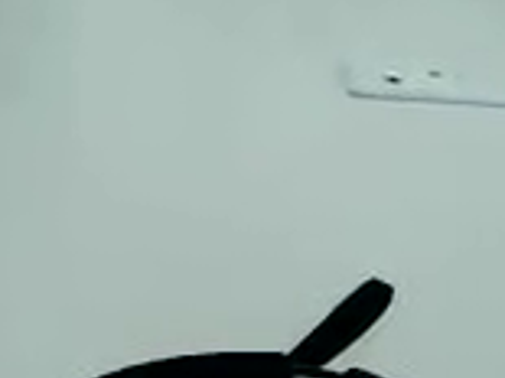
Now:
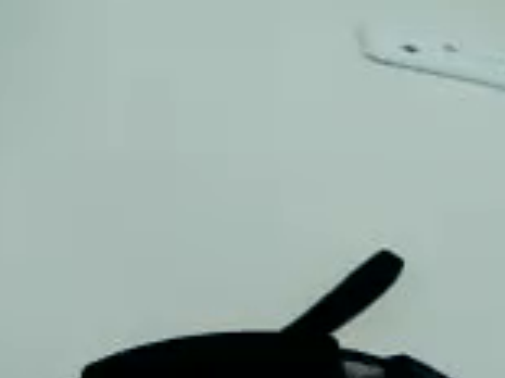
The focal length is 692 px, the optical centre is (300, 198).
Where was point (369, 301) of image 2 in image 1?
[361, 331]
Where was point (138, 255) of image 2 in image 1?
[135, 310]
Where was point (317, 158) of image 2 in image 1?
[307, 197]
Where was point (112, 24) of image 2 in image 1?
[101, 94]
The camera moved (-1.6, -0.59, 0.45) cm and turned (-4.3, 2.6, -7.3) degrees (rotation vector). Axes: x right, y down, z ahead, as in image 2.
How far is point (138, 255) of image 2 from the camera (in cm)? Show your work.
Match in image 1: (135, 310)
Lens distortion: small
With the camera's turn undone = (135, 310) rotated by (4.3, -2.6, 7.3) degrees = (93, 235)
Shift in x = 93 − 138 = -45 px
Pixels from centre = 93 − 300 = -207 px
Depth = (focal length × move right − pixels from centre × move ahead) ÷ shift = (692 × (-1.6) − (-207) × 0.45) ÷ (-45) = (-1107.2 − (-93.15)) ÷ (-45) = -1014.05 ÷ (-45) = 22.5 cm
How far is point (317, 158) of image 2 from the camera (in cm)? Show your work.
Match in image 1: (307, 197)
Lens distortion: small
With the camera's turn undone = (307, 197) rotated by (4.3, -2.6, 7.3) degrees = (279, 144)
Shift in x = 279 − 317 = -38 px
Pixels from centre = 279 − 300 = -21 px
Depth = (focal length × move right − pixels from centre × move ahead) ÷ shift = (692 × (-1.6) − (-21) × 0.45) ÷ (-38) = (-1107.2 − (-9.45)) ÷ (-38) = -1097.75 ÷ (-38) = 28.9 cm
